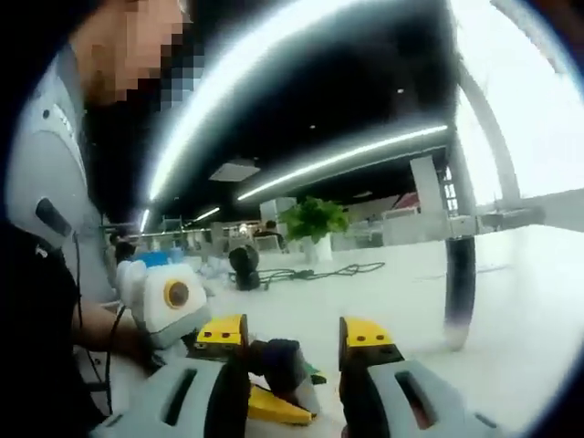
What is the direct line distance between the surface at (438, 118) and the surface at (397, 340)?
Options: 13.3 ft | 25.8 ft
13.3 ft

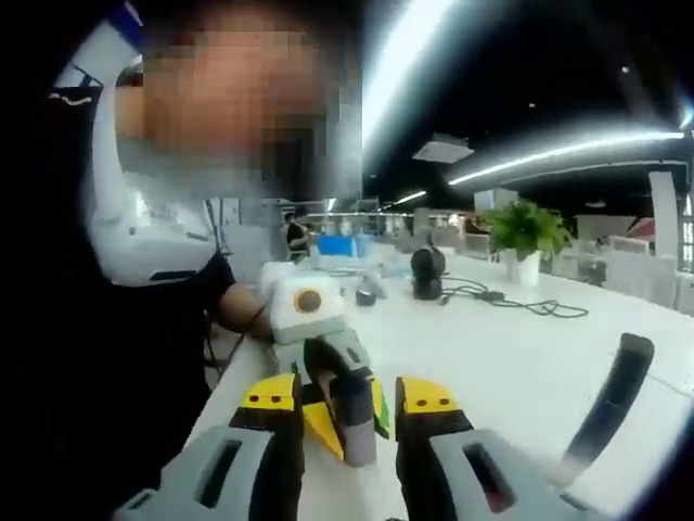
What is the direct line distance between the surface at (466, 153) and the surface at (434, 94)?
Options: 1.8 ft | 2.5 ft | 3.6 ft | 5.2 ft
5.2 ft

